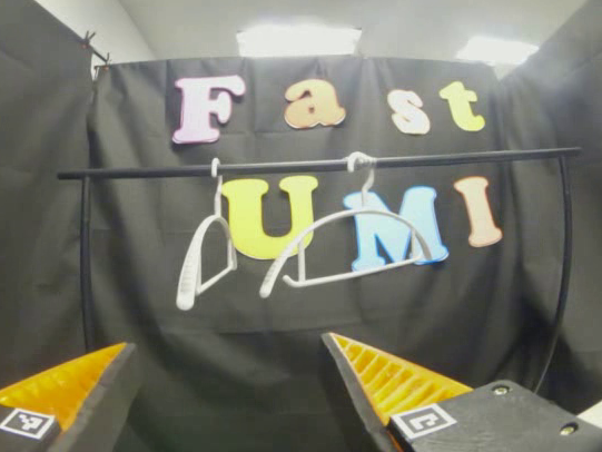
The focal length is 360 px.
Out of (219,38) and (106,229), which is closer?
(106,229)

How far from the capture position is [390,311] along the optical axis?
1.048 meters

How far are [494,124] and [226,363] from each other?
4.646 feet

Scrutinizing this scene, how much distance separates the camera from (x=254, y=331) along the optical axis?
1.027m

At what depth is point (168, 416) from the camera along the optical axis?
0.959 metres

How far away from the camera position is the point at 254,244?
1.135 metres

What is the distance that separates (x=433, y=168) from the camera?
118.6 cm

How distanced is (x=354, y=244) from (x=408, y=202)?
0.237 metres

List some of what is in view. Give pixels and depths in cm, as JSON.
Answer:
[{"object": "black rail", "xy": [321, 166], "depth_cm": 54.9}]

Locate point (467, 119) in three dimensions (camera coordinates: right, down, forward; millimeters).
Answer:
(705, -442, 1283)

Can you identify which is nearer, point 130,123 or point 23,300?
point 23,300

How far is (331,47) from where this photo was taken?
8.337 ft

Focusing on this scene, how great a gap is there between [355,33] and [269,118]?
2.010m

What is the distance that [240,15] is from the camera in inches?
92.27

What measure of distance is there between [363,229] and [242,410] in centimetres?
76.0

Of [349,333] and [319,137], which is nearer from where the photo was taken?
[349,333]

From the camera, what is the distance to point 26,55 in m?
0.788

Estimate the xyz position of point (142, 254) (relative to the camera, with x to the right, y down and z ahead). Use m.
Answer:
(-0.506, 0.120, 1.079)
